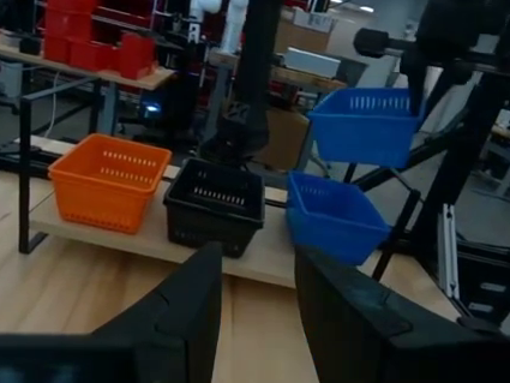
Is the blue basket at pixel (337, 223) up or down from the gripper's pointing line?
Down.

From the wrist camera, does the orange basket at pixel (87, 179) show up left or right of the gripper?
Left.

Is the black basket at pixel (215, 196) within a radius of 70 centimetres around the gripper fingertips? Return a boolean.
True

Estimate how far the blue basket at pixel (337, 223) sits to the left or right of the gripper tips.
11.7 centimetres to the right.

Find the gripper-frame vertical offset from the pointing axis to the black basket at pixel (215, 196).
13.6 centimetres down.

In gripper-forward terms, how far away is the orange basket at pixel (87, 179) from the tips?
29.4 centimetres.

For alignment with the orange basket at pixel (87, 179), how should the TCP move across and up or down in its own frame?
16.2 centimetres to the left / 6.9 centimetres down.

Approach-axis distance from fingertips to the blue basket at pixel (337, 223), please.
32.7 centimetres.

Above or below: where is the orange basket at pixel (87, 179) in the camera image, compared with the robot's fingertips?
Above.

